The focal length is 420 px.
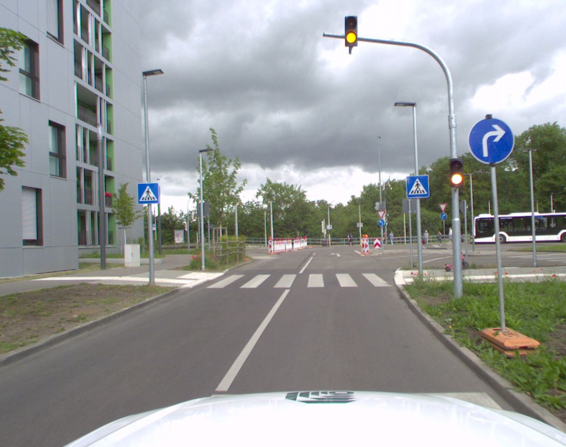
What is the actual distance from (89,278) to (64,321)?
284 inches

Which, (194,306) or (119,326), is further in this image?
(194,306)

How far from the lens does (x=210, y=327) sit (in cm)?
717

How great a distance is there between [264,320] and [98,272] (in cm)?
1129

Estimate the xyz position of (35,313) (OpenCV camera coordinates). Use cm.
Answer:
(-451, 164, 804)

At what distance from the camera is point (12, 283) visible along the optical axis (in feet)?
42.6

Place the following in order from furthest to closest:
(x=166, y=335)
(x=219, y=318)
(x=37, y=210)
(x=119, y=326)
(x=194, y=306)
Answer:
1. (x=37, y=210)
2. (x=194, y=306)
3. (x=219, y=318)
4. (x=119, y=326)
5. (x=166, y=335)

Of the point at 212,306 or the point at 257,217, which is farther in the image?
the point at 257,217

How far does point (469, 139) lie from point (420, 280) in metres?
5.99

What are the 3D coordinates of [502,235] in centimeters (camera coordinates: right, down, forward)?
(2218, 115, 4040)

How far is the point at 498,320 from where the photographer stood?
616 cm

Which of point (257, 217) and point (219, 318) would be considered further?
point (257, 217)

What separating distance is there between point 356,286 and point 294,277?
316 centimetres

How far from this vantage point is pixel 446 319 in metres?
6.69

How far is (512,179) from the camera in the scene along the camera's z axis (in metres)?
76.6

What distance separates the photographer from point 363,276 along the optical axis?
1483cm

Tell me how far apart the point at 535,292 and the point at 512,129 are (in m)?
5.37

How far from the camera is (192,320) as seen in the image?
7774mm

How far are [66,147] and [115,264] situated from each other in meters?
6.39

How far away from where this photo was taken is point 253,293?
11410 mm

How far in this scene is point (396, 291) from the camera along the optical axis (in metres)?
10.9

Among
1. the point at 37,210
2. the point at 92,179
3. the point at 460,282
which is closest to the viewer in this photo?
the point at 460,282

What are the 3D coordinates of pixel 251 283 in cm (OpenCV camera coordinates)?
(-96, 190, 1350)
